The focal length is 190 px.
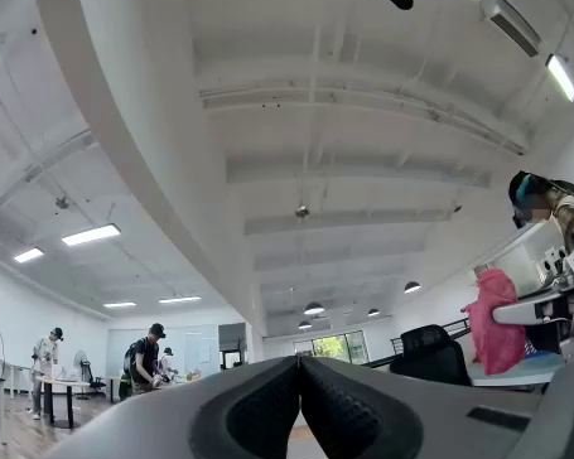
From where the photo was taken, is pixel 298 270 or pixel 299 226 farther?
pixel 298 270

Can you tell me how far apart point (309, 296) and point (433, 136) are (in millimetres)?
5569

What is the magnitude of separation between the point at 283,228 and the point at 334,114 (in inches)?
92.73

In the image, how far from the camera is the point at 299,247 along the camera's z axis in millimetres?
4650

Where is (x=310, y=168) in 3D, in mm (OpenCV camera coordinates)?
(360, -953, 2929)

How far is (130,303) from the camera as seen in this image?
429.8cm

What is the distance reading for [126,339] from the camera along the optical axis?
4.068 m

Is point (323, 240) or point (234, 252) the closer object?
point (234, 252)

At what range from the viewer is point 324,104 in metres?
1.995

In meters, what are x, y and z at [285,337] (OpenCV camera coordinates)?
(-0.075, 3.587, 5.682)

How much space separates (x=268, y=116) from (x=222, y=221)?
1.446m

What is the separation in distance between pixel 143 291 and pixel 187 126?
5.149 m

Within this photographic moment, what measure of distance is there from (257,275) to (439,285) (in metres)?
5.324

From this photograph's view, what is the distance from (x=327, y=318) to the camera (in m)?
5.879

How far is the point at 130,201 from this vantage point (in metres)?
2.659

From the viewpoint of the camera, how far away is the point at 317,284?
601.0 centimetres

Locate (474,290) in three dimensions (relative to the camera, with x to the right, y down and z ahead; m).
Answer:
(4.797, 1.345, 3.404)

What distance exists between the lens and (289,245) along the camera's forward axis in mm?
4540

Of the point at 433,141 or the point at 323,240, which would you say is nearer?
the point at 433,141

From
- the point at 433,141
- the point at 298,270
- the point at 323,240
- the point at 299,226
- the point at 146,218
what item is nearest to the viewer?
the point at 433,141

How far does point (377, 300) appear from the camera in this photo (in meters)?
6.158

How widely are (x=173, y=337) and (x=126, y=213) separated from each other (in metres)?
3.855

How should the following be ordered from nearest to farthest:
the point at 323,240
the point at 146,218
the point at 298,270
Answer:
1. the point at 146,218
2. the point at 323,240
3. the point at 298,270
